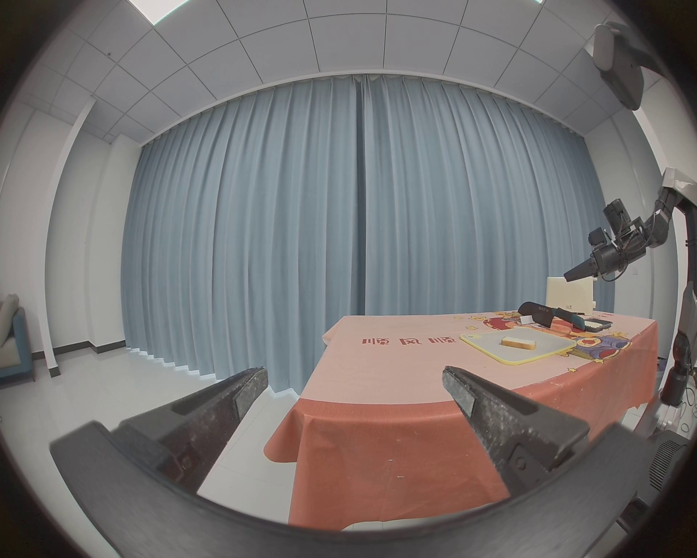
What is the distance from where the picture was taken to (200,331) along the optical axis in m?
1.356

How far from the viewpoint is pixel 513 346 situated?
317mm

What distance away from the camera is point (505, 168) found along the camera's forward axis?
116.2cm

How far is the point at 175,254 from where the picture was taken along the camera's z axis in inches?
54.20

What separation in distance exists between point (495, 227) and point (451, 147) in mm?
724

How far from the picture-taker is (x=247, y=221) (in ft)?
4.337

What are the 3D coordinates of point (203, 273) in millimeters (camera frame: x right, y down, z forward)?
(-1221, -41, 1349)

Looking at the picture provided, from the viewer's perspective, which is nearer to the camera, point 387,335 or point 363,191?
point 387,335

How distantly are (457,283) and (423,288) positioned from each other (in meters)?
0.253

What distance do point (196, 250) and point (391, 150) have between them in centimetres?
179.4

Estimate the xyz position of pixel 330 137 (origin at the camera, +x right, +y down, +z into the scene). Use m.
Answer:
(-0.140, -1.102, 1.268)

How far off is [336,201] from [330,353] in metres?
1.122

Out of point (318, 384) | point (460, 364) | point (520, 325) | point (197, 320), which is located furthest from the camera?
point (197, 320)

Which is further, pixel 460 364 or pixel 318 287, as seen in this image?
pixel 318 287

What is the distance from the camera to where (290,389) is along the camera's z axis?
132.7 cm

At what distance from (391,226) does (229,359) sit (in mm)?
1635

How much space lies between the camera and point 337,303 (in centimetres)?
126.0

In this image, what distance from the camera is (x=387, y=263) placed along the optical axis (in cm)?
124.6

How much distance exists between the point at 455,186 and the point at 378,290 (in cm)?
96.5

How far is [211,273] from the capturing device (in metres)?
1.336

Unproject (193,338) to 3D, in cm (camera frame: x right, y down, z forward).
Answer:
(-140.0, 54.5, 136.3)

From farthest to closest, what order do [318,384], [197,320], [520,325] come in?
[197,320]
[520,325]
[318,384]

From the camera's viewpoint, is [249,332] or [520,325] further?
[249,332]
